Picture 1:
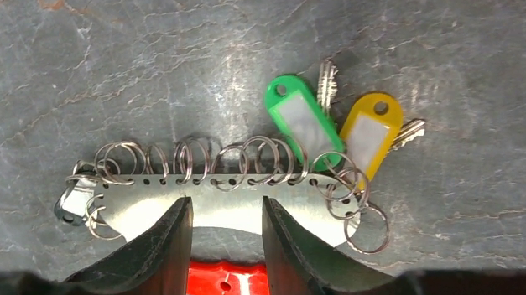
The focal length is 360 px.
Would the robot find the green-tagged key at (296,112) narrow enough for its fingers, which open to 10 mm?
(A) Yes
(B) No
B
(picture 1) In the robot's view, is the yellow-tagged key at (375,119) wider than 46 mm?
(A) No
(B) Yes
A
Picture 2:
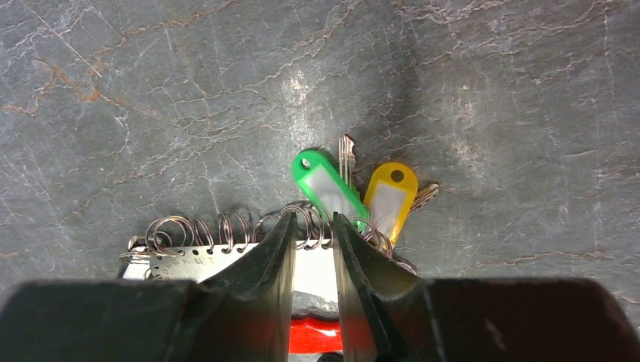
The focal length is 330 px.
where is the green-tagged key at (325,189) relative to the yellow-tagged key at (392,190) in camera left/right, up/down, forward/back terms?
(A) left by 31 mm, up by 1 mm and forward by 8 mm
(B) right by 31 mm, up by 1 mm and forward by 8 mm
A
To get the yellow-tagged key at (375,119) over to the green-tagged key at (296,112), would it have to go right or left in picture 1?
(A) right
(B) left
B
